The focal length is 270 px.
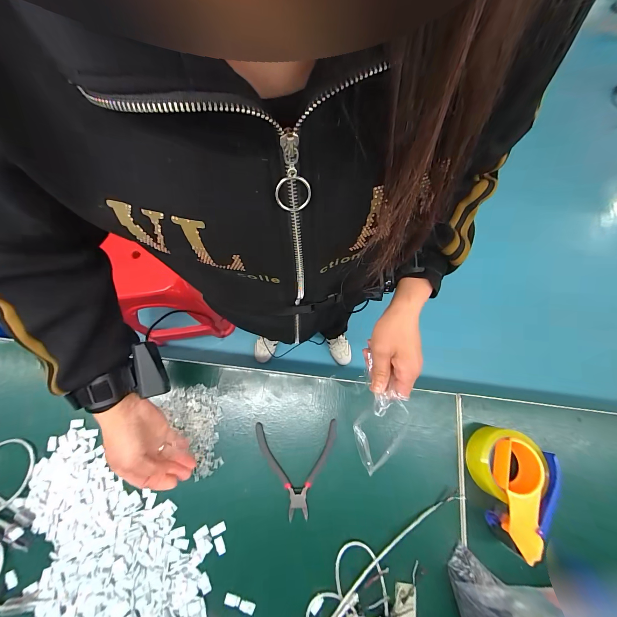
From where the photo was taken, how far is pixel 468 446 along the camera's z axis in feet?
1.449

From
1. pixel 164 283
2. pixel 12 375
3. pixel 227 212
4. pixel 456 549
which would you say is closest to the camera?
pixel 227 212

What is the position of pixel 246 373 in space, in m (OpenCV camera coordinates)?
(-0.111, 0.115, 0.478)

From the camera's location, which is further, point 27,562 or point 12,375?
point 12,375

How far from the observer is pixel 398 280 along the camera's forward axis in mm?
341

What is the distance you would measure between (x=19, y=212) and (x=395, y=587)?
60.9cm

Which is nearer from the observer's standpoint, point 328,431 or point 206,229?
point 206,229

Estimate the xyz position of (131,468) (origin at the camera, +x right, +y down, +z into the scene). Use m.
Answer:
(-0.207, 0.187, 0.314)

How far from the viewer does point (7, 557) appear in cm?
38.5

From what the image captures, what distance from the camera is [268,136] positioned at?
0.476ft

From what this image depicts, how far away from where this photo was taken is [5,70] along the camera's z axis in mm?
129

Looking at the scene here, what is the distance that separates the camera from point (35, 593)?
37.5 cm

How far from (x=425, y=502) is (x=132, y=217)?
53.3cm

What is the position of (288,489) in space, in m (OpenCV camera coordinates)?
(-0.031, 0.282, 0.418)

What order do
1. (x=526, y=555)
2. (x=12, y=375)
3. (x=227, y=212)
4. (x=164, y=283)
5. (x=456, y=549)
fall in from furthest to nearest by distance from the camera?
(x=164, y=283) → (x=12, y=375) → (x=456, y=549) → (x=526, y=555) → (x=227, y=212)

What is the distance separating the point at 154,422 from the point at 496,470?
50.1 centimetres

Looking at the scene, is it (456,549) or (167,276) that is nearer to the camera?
(456,549)

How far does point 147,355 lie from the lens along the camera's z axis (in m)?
0.341

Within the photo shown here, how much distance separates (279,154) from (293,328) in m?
0.285

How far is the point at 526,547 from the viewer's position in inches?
14.28

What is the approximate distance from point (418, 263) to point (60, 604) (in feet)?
2.165

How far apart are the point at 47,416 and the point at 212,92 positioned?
572mm

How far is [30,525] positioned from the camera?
15.30 inches
